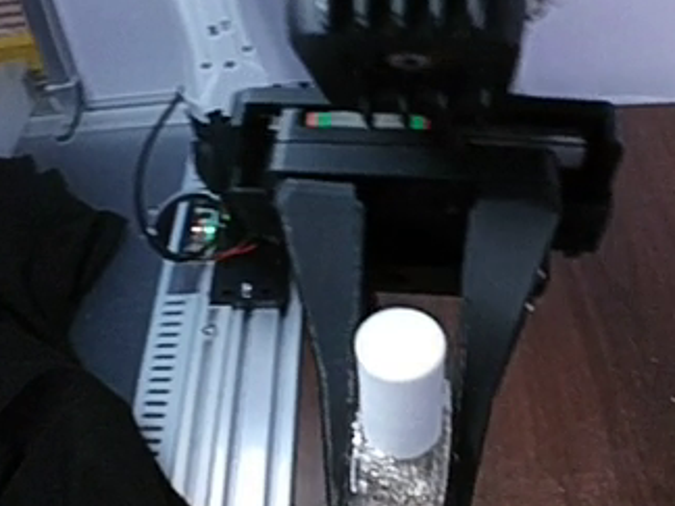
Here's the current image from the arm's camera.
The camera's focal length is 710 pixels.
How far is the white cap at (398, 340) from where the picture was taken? 121 millimeters.
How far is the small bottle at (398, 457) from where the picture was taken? 135 millimeters.
